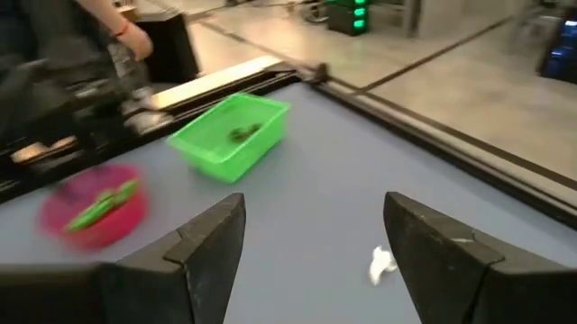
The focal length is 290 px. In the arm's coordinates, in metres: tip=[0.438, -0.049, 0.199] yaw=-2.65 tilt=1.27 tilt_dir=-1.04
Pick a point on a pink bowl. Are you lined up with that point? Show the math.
Pink bowl: at (63, 206)
Where the gripper would land if lowered straight down: below the image
Gap right in the image ~ -0.324 m
Gap up in the image ~ 0.183 m
Image right, in the arm's axes = (cos(yaw), sin(yaw)) = (cos(-2.65), sin(-2.65)) = (-0.882, -0.472)
Image up, in the arm's axes = (-sin(yaw), cos(yaw)) = (0.472, -0.882)
Move = gap right * image right + gap up * image up = -0.324 * (-0.882, -0.472) + 0.183 * (0.472, -0.882) = (0.372, -0.008) m
Target = tip + move = (0.438, -0.049) + (0.372, -0.008) = (0.810, -0.057) m
Distance to move = sqrt(0.372**2 + (-0.008)**2) = 0.372 m
Lined up (within 0.02 m)? 0.372 >= 0.02, so no
